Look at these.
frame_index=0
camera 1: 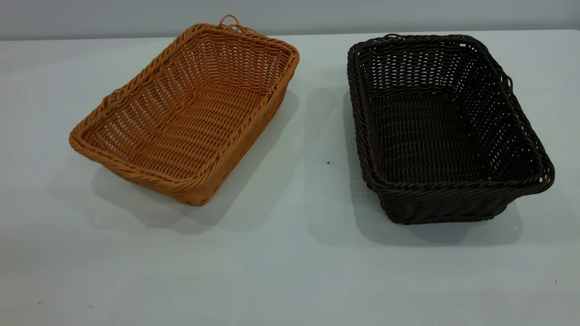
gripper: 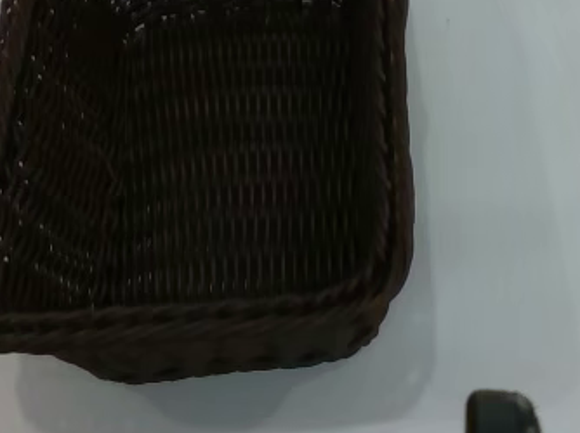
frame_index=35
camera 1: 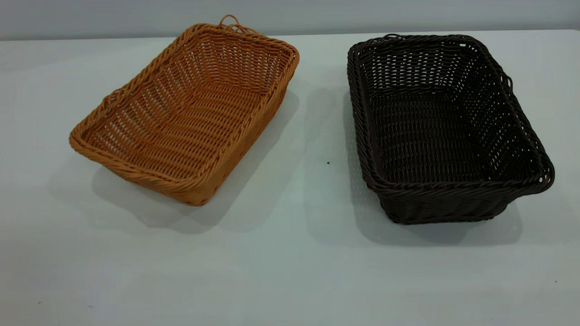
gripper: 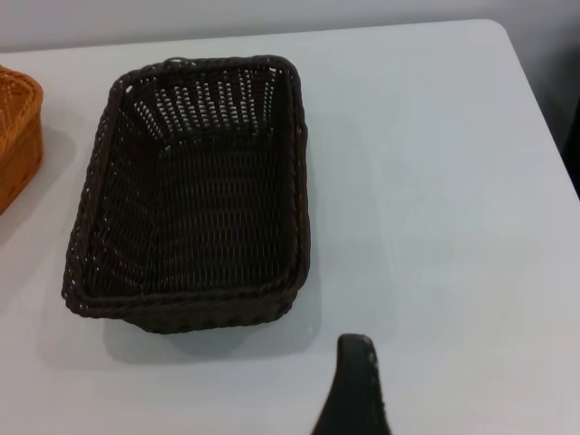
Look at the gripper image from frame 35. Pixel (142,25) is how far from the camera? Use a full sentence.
The distance between the lens and pixel (142,25) is 0.740 m.
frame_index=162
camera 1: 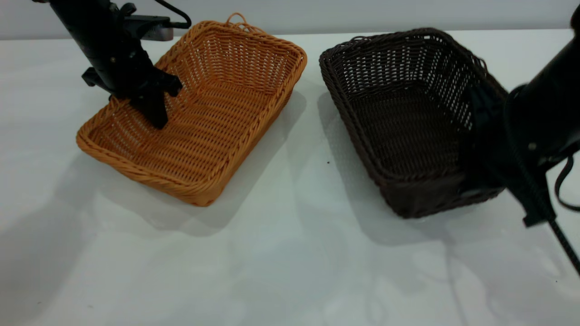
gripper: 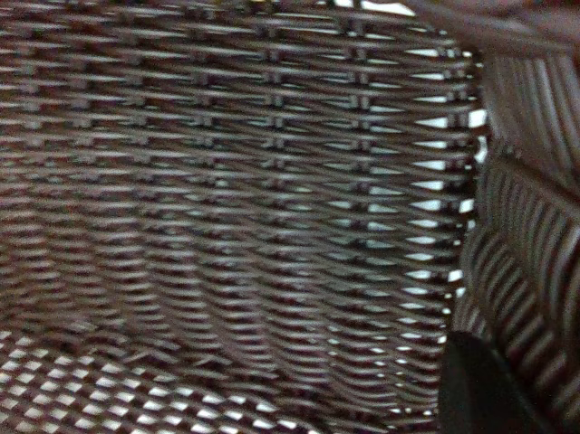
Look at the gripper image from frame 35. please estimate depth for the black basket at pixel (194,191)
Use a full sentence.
Seen from the camera, the black basket at pixel (194,191) lies at a depth of 0.583 m.
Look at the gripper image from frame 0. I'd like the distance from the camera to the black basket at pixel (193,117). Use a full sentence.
Seen from the camera, the black basket at pixel (193,117) lies at a depth of 0.584 m.
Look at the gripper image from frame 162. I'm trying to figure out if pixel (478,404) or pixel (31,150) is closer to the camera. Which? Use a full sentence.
Looking at pixel (478,404) and pixel (31,150), the camera sits closer to pixel (478,404).
